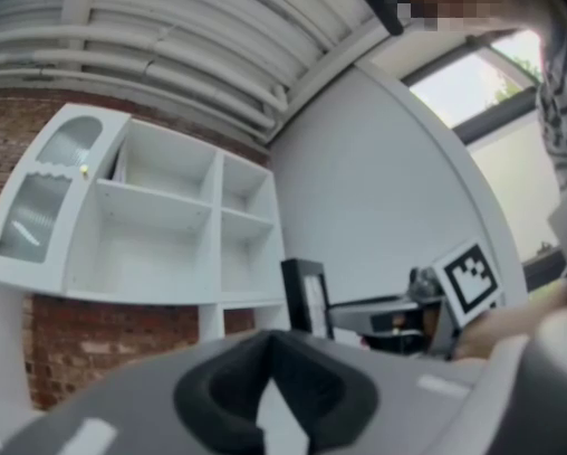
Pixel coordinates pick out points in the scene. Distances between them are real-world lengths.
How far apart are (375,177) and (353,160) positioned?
0.19 m

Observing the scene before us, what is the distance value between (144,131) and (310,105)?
4.466 feet

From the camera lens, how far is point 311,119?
4.322 ft

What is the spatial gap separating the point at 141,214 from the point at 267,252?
1.776 ft

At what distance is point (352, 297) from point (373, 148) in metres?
0.83

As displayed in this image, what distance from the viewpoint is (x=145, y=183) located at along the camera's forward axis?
25.10 inches

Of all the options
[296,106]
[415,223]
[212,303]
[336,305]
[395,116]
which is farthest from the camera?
[296,106]

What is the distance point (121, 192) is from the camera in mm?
385

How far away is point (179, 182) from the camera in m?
0.76

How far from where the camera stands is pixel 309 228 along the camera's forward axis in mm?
1079

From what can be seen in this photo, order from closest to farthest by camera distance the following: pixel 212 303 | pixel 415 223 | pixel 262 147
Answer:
pixel 212 303, pixel 415 223, pixel 262 147

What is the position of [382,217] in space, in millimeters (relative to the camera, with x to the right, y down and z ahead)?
(483, -57, 776)

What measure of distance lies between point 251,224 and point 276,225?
115mm

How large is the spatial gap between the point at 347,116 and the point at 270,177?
28.84 inches

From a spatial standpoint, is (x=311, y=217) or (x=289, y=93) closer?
(x=311, y=217)

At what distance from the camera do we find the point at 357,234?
0.85 meters

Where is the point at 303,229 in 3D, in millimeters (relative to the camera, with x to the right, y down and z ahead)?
(130, 14, 1117)

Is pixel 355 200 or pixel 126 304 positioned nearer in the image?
pixel 126 304

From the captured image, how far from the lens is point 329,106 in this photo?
1.20 metres

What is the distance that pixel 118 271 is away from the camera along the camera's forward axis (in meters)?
0.44

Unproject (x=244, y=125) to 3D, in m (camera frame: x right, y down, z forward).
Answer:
(-0.299, -0.840, 1.269)

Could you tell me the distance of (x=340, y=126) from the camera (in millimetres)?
1081

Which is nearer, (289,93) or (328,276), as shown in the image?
(328,276)
